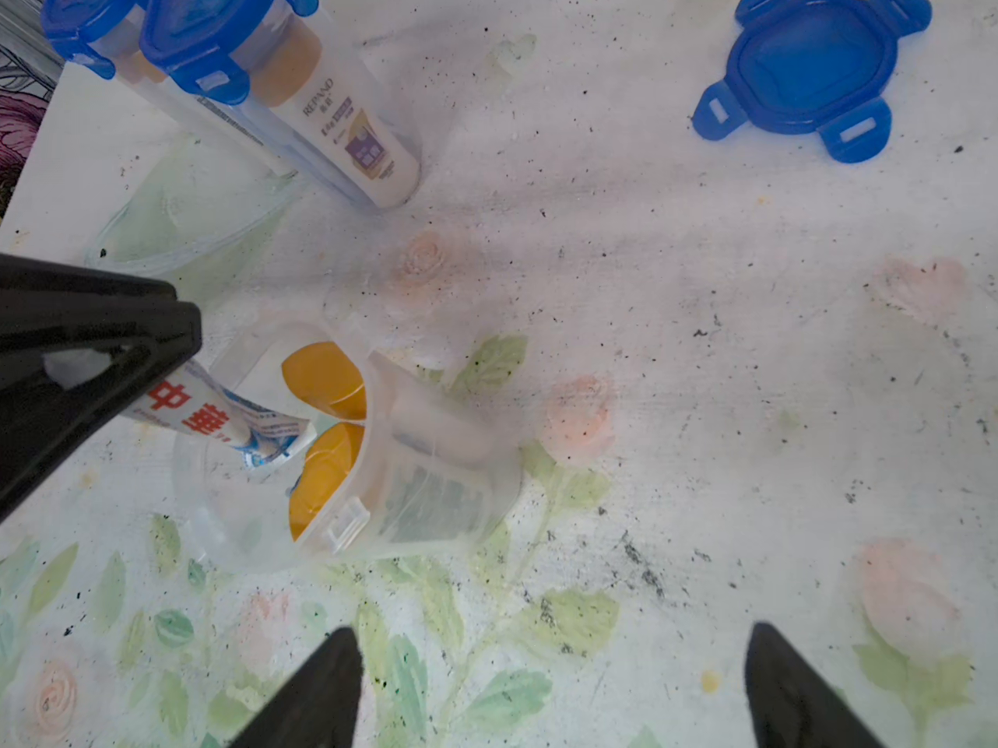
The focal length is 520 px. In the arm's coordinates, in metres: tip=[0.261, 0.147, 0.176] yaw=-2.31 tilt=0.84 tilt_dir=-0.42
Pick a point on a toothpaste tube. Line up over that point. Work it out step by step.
Toothpaste tube: at (191, 407)
Where the gripper would land: (672, 581)
Gap right in the image ≈ -0.121 m
Gap up in the image ≈ 0.052 m
Image right, in the arm's axes = (cos(yaw), sin(yaw)) = (cos(-2.31), sin(-2.31)) = (-0.674, -0.739)
Image up, in the arm's axes = (-sin(yaw), cos(yaw)) = (0.739, -0.674)
Move = gap right * image right + gap up * image up = -0.121 * (-0.674, -0.739) + 0.052 * (0.739, -0.674) = (0.120, 0.054) m
Target = tip + move = (0.261, 0.147) + (0.120, 0.054) = (0.381, 0.201) m
Distance to move = sqrt(0.120^2 + 0.054^2) = 0.132 m
Lined up already (within 0.02 m)? 0.132 >= 0.02, so no
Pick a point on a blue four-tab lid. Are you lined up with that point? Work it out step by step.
Blue four-tab lid: at (814, 53)
Where the gripper would land: (672, 581)
Gap right in the image ≈ 0.098 m
Gap up in the image ≈ 0.260 m
Image right, in the arm's axes = (cos(yaw), sin(yaw)) = (cos(-2.31), sin(-2.31)) = (-0.674, -0.739)
Image up, in the arm's axes = (-sin(yaw), cos(yaw)) = (0.739, -0.674)
Move = gap right * image right + gap up * image up = 0.098 * (-0.674, -0.739) + 0.260 * (0.739, -0.674) = (0.126, -0.248) m
Target = tip + move = (0.261, 0.147) + (0.126, -0.248) = (0.387, -0.101) m
Distance to move = sqrt(0.126^2 + (-0.248)^2) = 0.278 m
Lined up (within 0.02 m)? 0.278 >= 0.02, so no
